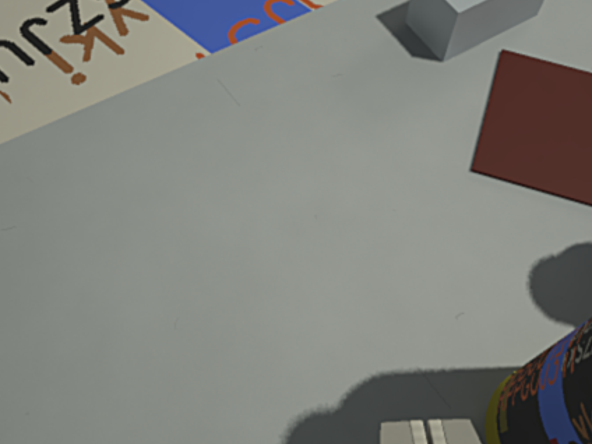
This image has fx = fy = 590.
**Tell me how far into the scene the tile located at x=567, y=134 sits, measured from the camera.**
approx. 28.2 centimeters

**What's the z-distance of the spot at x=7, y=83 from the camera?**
approx. 30.2 centimeters

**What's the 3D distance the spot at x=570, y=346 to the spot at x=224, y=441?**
approx. 12.8 centimeters

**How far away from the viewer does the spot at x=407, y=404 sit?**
approx. 22.6 centimeters

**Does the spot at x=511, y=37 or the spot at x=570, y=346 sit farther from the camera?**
the spot at x=511, y=37

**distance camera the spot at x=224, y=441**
approx. 22.0 centimeters

